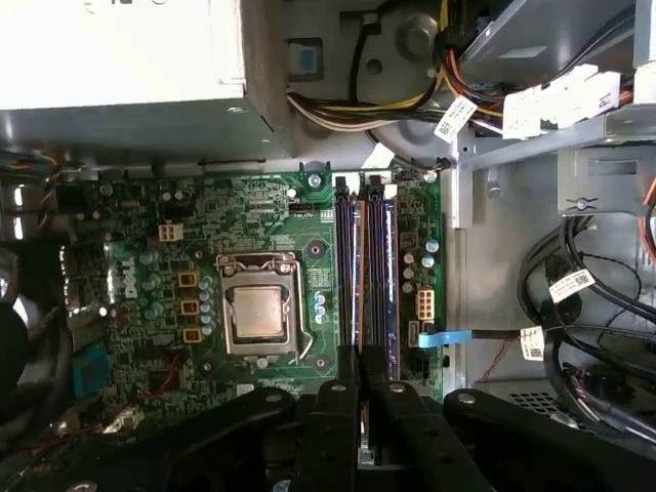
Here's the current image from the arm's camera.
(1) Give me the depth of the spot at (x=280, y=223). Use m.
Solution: approx. 0.257 metres
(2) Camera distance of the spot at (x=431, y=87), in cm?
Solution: approx. 23.7 centimetres
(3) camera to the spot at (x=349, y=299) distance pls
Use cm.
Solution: approx. 25.5 centimetres
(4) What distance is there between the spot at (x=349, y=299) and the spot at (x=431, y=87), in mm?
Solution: approx. 136 millimetres
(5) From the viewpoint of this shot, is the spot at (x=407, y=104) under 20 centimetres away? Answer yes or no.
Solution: no
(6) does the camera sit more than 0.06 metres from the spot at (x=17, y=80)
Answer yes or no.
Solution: yes
